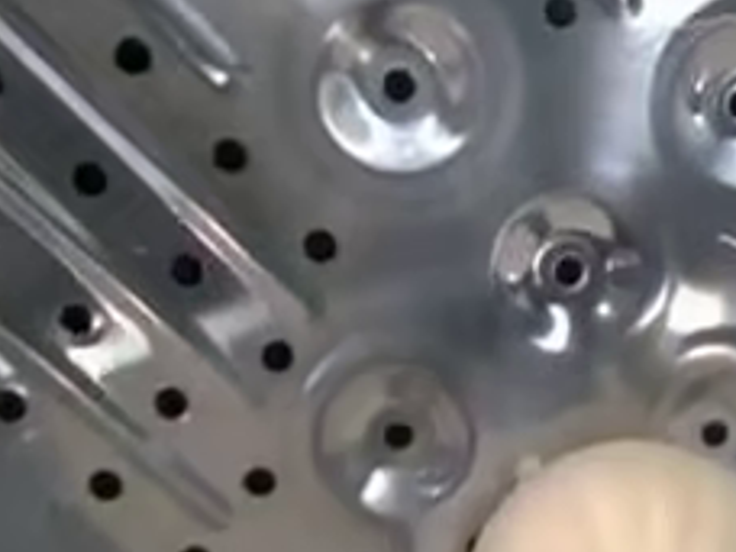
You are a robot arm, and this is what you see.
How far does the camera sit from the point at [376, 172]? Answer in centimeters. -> 23
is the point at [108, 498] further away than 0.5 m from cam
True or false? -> false
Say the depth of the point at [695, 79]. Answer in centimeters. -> 23
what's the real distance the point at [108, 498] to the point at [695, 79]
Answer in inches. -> 6
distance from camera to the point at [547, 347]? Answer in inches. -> 9
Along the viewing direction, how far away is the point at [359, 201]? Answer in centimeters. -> 23
